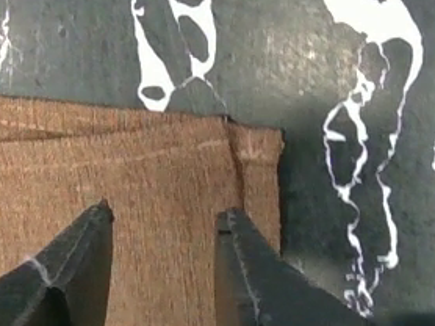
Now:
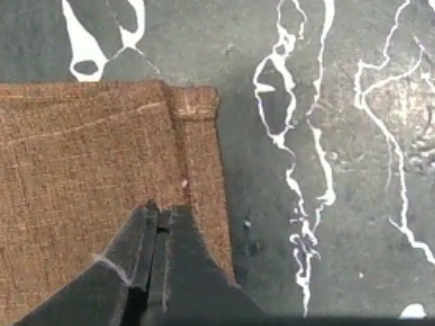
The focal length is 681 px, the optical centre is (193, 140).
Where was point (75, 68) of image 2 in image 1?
[143, 92]
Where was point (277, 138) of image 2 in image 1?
[342, 191]
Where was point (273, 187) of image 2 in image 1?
[332, 240]
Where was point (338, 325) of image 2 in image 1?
on the gripper
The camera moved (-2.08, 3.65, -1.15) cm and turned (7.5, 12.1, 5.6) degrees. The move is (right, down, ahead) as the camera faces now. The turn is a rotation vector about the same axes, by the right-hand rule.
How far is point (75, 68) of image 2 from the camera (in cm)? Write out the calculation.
Match in image 1: (143, 92)
Lens distortion: small
Corrected for the turn = (143, 92) rotated by (-7.5, -12.1, -5.6) degrees = (-6, 194)
Shift in y = 194 − 68 = 126 px
Pixels from centre = 194 − 140 = 54 px
Depth = (focal length × move down − pixels from centre × move ahead) / shift = (681 × 3.65 − 54 × (-1.15)) / 126 = (2485.65 − (-62.1)) / 126 = 2547.75 / 126 = 20.2 cm
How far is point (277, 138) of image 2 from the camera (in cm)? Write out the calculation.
Match in image 1: (342, 191)
Lens distortion: small
Corrected for the turn = (342, 191) rotated by (-7.5, -12.1, -5.6) degrees = (206, 272)
Shift in y = 272 − 138 = 134 px
Pixels from centre = 272 − 140 = 132 px
Depth = (focal length × move down − pixels from centre × move ahead) / shift = (681 × 3.65 − 132 × (-1.15)) / 134 = (2485.65 − (-151.8)) / 134 = 2637.45 / 134 = 19.7 cm
